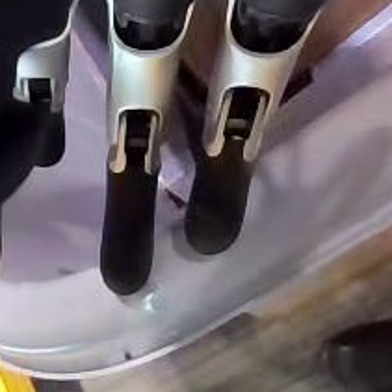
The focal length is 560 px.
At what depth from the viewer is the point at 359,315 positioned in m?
0.604

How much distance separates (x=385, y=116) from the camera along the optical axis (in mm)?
139

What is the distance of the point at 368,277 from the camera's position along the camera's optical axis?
609mm

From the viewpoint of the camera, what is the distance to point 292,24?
107 millimetres

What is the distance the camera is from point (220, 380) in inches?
24.63

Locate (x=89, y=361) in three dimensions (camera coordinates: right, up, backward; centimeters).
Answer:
(-3.0, -4.8, -15.9)

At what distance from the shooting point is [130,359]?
0.161m

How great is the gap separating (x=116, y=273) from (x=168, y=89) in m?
0.047

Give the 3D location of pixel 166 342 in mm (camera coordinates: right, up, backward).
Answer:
(-8, -42, -160)

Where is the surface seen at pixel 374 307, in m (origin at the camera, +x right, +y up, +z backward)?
(0.171, -0.112, -0.602)

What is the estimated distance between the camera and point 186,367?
2.093 ft

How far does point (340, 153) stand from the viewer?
0.140 metres

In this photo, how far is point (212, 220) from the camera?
5.45 inches
